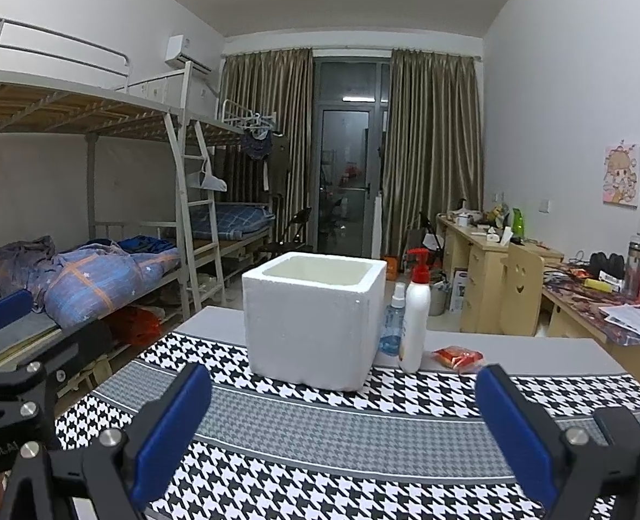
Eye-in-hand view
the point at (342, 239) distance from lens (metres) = 4.2
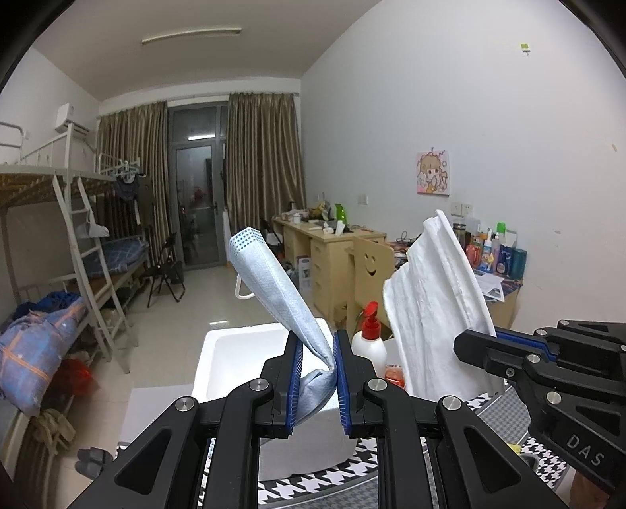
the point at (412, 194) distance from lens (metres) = 1.7
